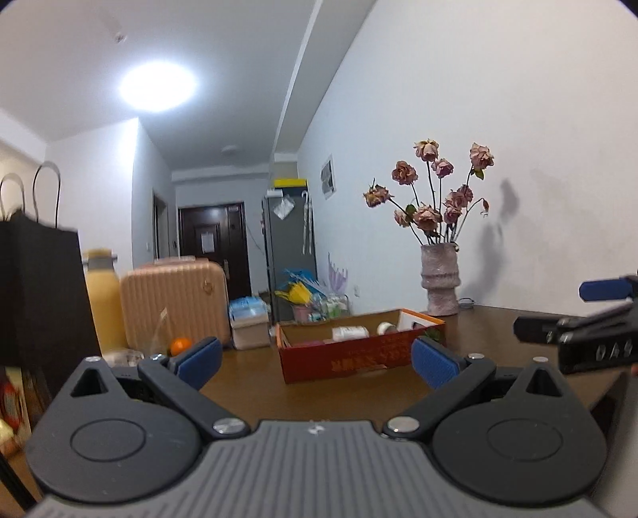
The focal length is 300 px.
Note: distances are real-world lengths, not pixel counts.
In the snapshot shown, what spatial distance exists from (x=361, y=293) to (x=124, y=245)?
2.295m

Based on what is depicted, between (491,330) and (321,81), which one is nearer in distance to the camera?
(491,330)

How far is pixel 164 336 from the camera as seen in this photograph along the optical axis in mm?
680

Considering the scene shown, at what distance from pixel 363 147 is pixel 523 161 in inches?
52.30

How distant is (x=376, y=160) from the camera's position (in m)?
1.744

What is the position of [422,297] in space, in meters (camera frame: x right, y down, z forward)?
(0.518, 0.155, 1.409)

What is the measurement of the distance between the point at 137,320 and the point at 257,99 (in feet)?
9.208

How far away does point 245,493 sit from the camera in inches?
1.51

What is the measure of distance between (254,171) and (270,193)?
1.637 metres

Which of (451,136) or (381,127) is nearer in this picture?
(451,136)

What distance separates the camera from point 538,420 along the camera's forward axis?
4.9cm

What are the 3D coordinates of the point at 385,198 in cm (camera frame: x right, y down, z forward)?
(18.9, -18.8, 80.7)

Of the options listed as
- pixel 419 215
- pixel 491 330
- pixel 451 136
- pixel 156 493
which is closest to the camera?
pixel 156 493

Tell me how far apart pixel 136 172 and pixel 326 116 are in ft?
6.786

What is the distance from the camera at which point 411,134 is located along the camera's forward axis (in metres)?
1.316

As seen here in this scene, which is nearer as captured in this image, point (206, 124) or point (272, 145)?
point (206, 124)

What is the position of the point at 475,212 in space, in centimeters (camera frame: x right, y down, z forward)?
(58.5, -19.9, 98.4)

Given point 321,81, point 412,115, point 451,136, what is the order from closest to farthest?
point 451,136 → point 412,115 → point 321,81

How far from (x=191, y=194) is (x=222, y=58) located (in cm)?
313.1

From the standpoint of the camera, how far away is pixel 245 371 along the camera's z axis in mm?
579

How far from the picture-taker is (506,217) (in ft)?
2.742

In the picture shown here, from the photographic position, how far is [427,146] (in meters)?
0.784

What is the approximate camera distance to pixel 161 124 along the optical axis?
2816 millimetres
